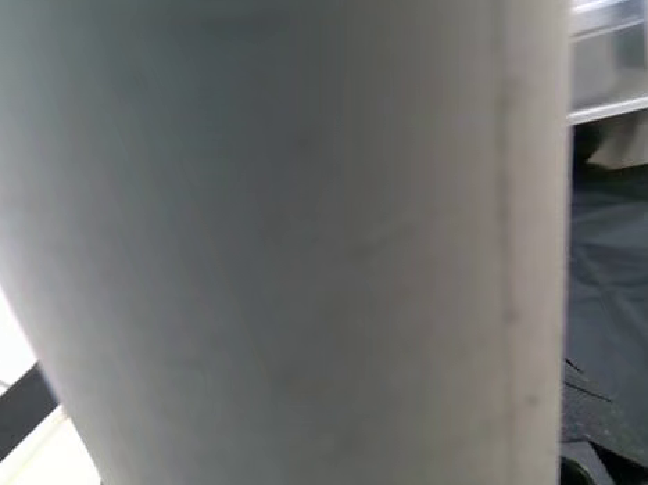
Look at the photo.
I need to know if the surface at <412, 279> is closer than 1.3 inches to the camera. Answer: No
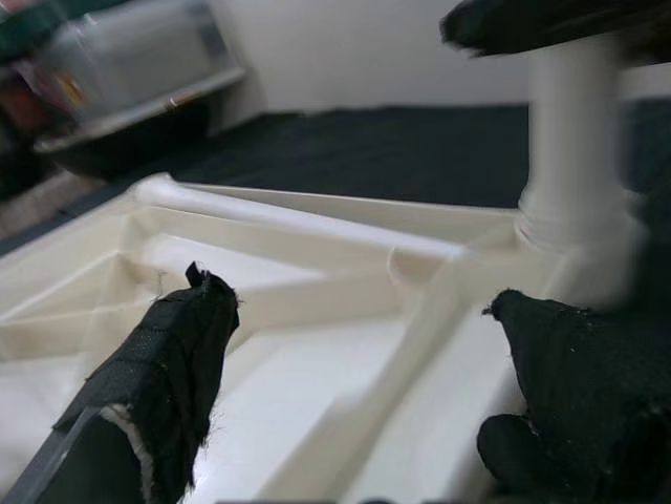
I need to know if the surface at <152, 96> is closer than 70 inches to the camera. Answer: Yes
